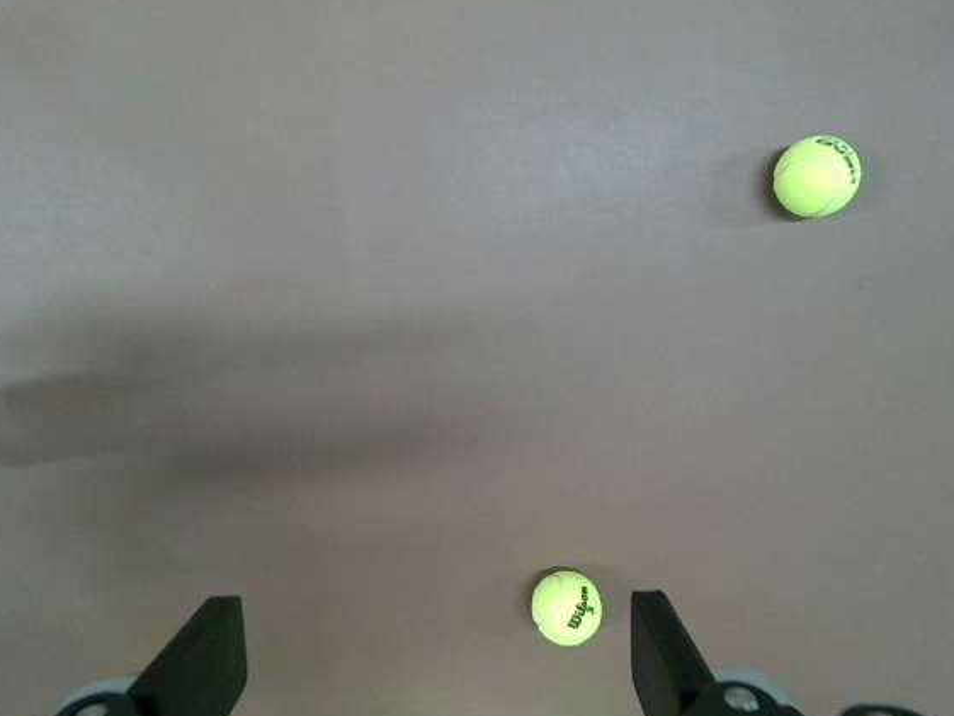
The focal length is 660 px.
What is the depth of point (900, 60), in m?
0.568
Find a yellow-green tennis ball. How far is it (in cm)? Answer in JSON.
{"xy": [815, 174], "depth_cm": 54.0}
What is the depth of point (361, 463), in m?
0.654
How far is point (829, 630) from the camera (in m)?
0.685
